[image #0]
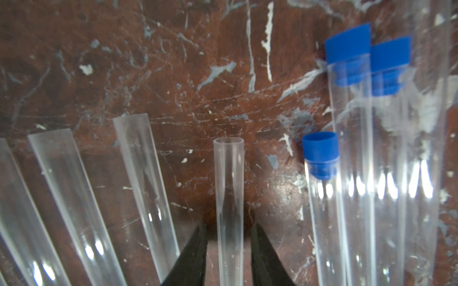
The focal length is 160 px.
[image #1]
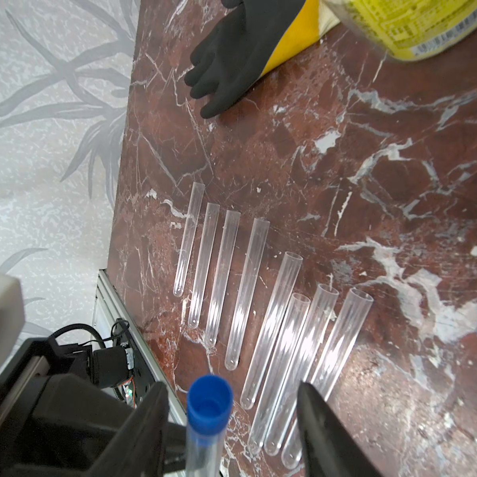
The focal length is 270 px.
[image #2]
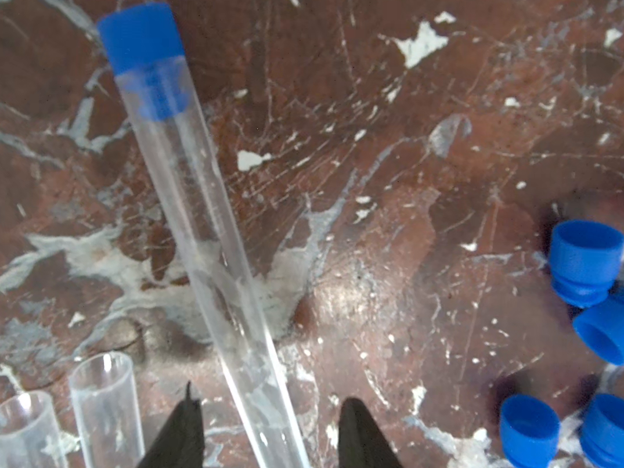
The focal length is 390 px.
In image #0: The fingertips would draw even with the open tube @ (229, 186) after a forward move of 0.9 cm.
